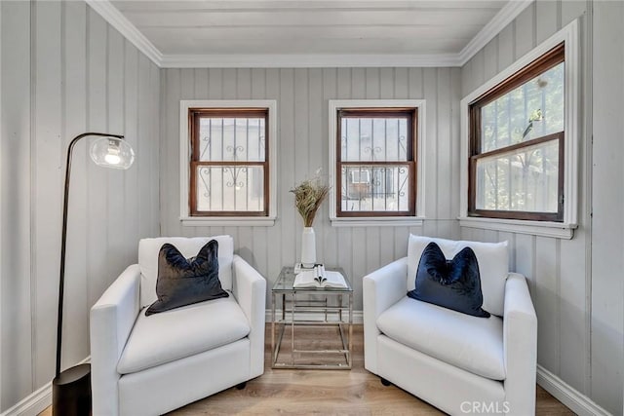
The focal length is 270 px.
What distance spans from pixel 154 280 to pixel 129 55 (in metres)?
1.76

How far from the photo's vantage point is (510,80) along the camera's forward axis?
1937 millimetres

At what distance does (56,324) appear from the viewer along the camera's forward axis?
1.55 meters

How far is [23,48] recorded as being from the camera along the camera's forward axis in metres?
1.39

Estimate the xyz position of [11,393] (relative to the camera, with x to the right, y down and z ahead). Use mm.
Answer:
(-1496, 921, 1336)

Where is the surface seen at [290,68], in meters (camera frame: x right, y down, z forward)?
(-0.20, -1.28, 2.46)

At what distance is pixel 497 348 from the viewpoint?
4.30 feet

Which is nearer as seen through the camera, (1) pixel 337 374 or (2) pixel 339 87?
(1) pixel 337 374

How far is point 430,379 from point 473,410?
21 centimetres

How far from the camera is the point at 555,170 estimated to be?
1.62 m

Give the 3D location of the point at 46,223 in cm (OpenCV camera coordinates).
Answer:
(-149, 9, 150)

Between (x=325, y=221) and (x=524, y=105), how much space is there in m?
1.71

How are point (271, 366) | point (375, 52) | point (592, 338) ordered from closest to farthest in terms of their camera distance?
point (592, 338)
point (271, 366)
point (375, 52)

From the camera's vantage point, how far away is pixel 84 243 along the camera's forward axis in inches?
68.5

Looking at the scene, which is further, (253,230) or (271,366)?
(253,230)

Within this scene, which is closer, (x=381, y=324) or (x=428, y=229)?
(x=381, y=324)

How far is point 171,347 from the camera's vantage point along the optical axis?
4.52 ft

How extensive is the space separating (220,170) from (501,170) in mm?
2388

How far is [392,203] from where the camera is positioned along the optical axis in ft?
8.39

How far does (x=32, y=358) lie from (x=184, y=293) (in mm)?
778

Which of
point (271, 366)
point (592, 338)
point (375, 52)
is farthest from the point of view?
point (375, 52)

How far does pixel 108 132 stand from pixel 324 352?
2182mm

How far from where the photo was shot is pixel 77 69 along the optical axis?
1.69 m
